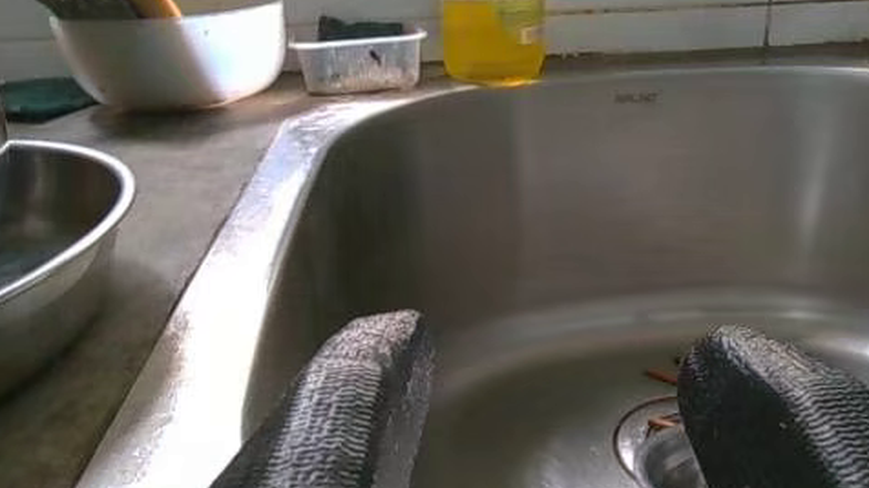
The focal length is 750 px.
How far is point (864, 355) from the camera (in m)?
0.524
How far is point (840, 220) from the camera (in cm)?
52.2
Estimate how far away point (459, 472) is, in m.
0.433
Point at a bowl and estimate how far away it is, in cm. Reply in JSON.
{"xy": [196, 61], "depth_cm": 40.9}
